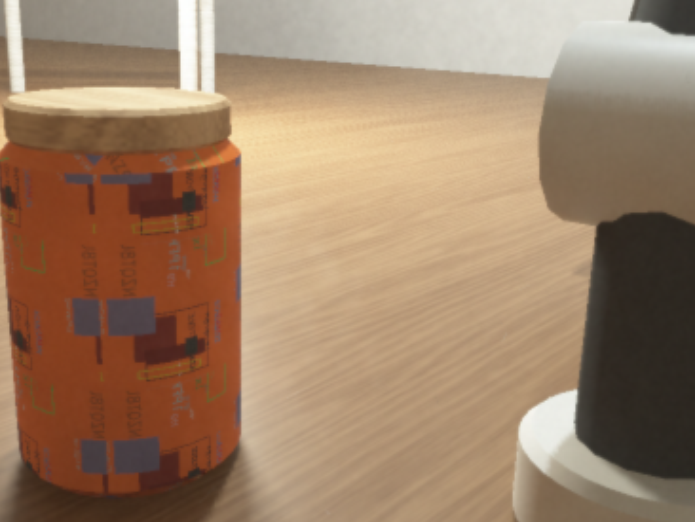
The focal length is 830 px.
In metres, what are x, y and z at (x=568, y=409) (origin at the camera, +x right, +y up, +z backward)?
(0.080, -0.054, -0.308)

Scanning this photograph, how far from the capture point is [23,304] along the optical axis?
28.4 cm

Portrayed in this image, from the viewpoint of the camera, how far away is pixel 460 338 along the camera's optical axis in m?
0.462

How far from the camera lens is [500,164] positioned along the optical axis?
991 mm

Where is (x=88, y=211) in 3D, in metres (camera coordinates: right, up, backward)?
(-0.084, 0.016, -0.265)

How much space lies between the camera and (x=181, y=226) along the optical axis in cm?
27.7

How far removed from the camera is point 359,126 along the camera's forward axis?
1.276 meters

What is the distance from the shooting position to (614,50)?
24.6 cm

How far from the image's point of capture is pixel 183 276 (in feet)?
0.926

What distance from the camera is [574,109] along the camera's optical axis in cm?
24.7

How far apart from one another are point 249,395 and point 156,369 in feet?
0.344

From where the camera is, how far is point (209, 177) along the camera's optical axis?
0.282 meters

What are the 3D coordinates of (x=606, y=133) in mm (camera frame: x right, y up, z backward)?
(75, 37, -241)
